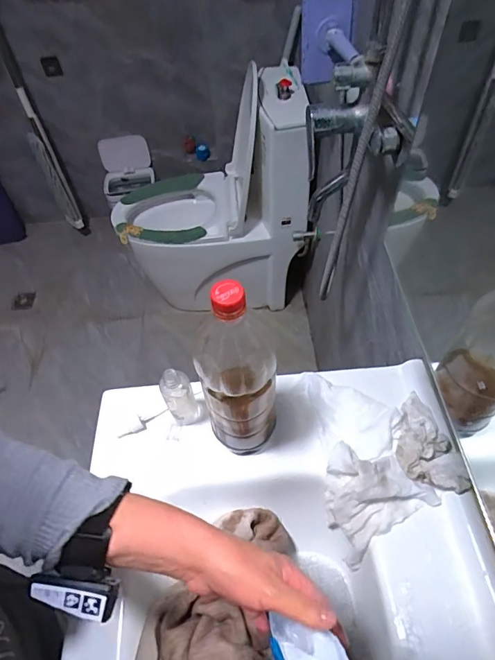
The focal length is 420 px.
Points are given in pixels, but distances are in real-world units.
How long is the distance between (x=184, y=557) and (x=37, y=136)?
5.638ft

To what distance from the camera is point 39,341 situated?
1700 mm

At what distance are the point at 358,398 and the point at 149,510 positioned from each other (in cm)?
33.1

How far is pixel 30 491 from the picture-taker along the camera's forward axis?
0.333m

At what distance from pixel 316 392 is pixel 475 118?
62.62 inches

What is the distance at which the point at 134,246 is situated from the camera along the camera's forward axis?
143.0 cm

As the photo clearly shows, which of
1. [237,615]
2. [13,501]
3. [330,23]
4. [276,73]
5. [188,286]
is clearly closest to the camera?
[13,501]

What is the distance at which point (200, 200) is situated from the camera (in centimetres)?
163.7

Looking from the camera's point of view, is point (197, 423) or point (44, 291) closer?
point (197, 423)

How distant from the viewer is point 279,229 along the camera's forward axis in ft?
4.615

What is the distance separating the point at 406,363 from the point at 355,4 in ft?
2.303

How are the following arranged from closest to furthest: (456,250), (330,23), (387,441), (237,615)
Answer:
(237,615)
(387,441)
(330,23)
(456,250)

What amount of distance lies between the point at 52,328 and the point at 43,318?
0.198 ft

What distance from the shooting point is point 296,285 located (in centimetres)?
179.8

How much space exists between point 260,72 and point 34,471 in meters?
1.391

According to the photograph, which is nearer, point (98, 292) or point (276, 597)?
point (276, 597)

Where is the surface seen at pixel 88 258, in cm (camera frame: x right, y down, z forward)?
(-69.9, -31.5, 184.5)

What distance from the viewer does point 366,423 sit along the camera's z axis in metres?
0.564

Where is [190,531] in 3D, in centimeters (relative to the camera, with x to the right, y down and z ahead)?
(-4.7, 16.9, 35.3)

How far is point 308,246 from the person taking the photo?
145.4 centimetres

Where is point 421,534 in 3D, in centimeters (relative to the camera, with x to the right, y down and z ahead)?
(20.6, 24.2, 49.6)

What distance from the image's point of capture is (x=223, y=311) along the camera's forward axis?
0.367 metres

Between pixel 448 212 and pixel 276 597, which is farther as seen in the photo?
pixel 448 212
